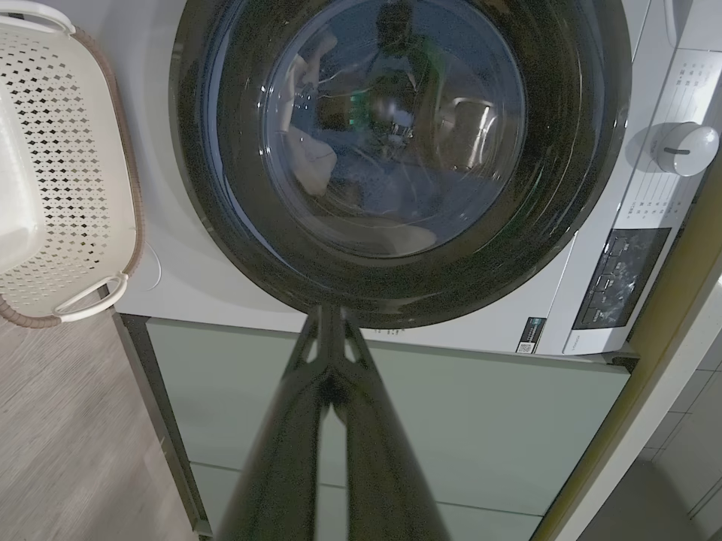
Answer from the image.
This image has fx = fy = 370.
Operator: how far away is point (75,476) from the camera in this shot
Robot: 58.0 cm
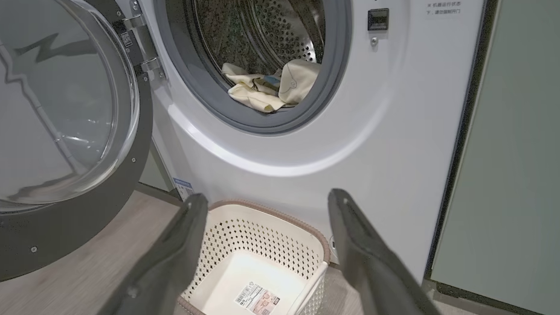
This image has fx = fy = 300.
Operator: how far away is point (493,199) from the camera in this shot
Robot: 35.9 cm
